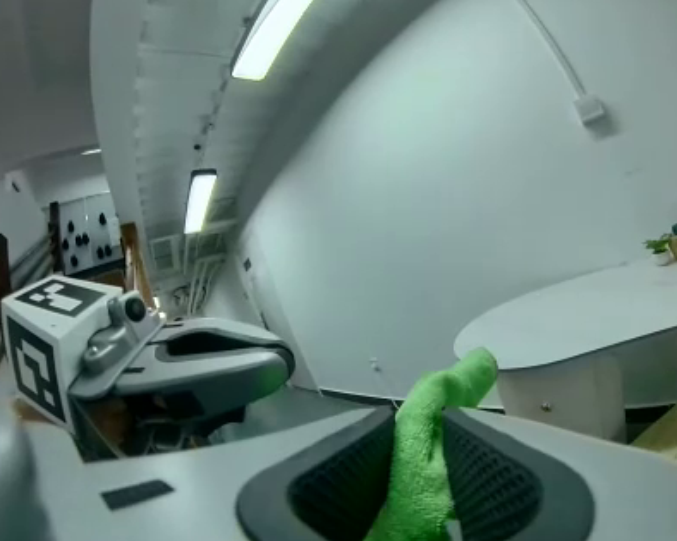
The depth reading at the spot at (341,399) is 2.53 metres.
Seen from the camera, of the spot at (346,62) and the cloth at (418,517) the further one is the spot at (346,62).
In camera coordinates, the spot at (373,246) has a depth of 1.59 metres.
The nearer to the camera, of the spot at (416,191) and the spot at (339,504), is the spot at (339,504).
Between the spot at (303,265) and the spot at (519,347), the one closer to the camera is the spot at (519,347).
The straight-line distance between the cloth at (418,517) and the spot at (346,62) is 1.94 metres.
